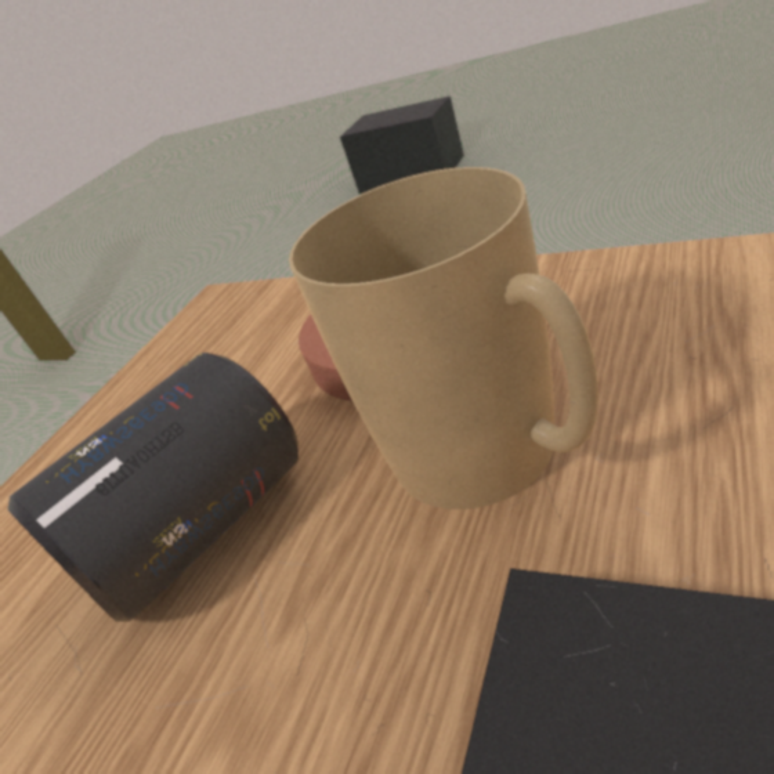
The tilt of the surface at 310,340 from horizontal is 0 degrees.
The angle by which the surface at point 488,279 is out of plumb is 0 degrees.
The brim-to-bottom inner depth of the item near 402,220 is 0.114 m.
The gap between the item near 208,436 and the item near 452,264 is 0.036 m.
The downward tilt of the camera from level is 35 degrees.
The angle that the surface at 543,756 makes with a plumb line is 90 degrees.
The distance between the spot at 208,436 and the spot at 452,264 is 0.136 m.
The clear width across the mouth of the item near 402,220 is 0.089 m.
